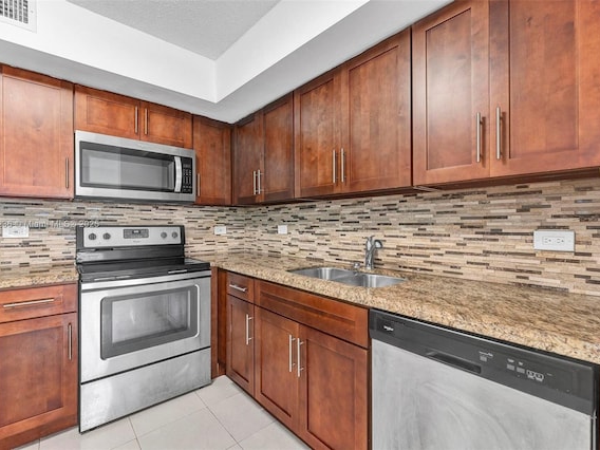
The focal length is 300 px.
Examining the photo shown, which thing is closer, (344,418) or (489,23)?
(489,23)

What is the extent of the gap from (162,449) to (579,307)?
81.6 inches

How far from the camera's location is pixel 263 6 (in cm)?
182

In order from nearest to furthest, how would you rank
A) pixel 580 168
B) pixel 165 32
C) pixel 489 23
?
pixel 580 168 < pixel 489 23 < pixel 165 32

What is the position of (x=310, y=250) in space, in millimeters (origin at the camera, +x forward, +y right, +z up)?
(2521, 86, -217)

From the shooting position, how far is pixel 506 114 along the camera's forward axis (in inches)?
45.4

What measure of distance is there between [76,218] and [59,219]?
101 mm

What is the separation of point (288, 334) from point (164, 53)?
2.09 m

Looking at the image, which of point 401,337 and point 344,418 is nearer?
point 401,337

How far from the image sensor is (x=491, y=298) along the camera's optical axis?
119cm

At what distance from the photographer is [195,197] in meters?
2.56

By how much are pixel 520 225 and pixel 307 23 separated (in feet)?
4.79

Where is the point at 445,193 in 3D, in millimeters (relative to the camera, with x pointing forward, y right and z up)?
(1671, 810, 174)

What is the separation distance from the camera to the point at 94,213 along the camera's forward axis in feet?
7.80

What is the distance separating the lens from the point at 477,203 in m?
1.54

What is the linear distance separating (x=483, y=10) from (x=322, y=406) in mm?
1903

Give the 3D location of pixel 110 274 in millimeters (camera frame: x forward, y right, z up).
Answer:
(1879, -1177, -305)

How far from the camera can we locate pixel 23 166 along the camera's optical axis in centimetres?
188

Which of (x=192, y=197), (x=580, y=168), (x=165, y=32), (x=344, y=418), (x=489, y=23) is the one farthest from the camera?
(x=192, y=197)

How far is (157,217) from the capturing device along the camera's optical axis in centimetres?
267

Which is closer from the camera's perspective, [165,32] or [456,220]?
[456,220]

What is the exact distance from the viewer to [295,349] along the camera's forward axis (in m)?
1.67

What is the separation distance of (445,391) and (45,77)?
276 cm
